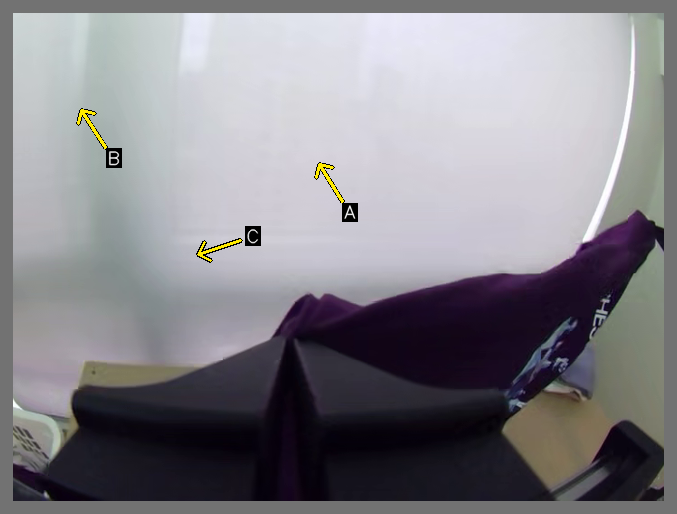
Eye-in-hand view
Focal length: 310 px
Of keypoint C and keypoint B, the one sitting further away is keypoint C.
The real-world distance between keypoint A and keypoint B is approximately 35.5 cm.
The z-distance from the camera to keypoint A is 45.0 cm.
